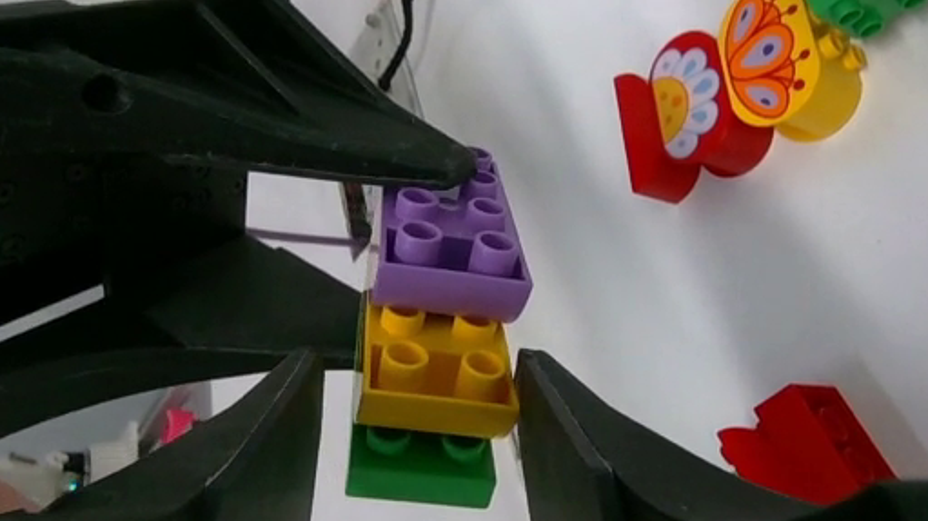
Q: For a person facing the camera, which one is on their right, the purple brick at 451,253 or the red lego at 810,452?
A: the purple brick
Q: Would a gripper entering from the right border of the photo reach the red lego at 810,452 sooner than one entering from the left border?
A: yes
